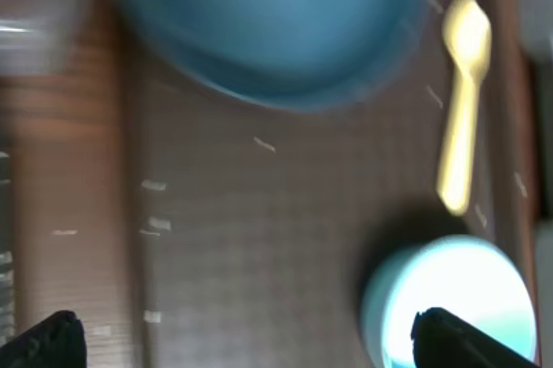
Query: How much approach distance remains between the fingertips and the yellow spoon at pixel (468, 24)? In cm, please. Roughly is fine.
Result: 30 cm
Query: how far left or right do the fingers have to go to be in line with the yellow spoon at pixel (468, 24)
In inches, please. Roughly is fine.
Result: right by 7 in
